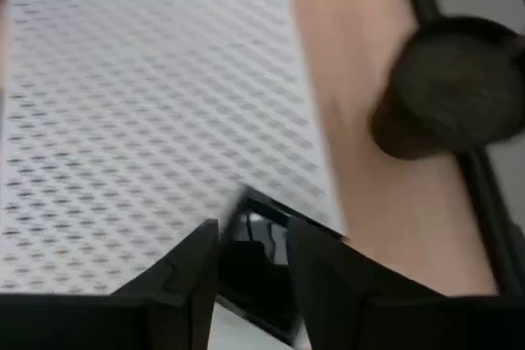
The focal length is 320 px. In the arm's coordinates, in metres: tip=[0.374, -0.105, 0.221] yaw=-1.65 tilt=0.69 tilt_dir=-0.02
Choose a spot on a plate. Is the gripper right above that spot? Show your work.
Plate: pixel (258, 257)
Spot straight below the gripper: (245, 248)
Offset right in the image ≈ 0.006 m
Offset up in the image ≈ -0.005 m
Image right, in the arm's axes = (cos(yaw), sin(yaw)) = (cos(-1.65), sin(-1.65)) = (-0.079, -0.997)
Image up, in the arm's axes = (-sin(yaw), cos(yaw)) = (0.997, -0.079)
Move = offset right × image right + offset up × image up = 0.006 × (-0.079, -0.997) + (-0.005) × (0.997, -0.079) = (-0.005, -0.006) m
New position = tip + move = (0.374, -0.105) + (-0.005, -0.006) = (0.369, -0.111) m
Length of the move = √((-0.005)² + (-0.006)²) = 0.008 m
Lined up (within 0.02 m)? 0.008 < 0.02, so yes
